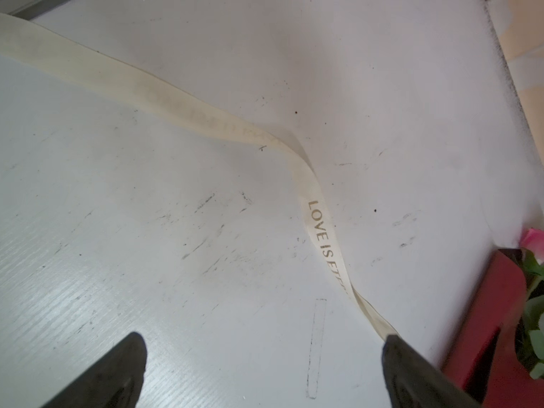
For the fingertips to be even with the cream ribbon located at (320, 229), the arm must advance 0.14 meters.
Relative to the gripper, the cream ribbon located at (320, 229) is on the right.
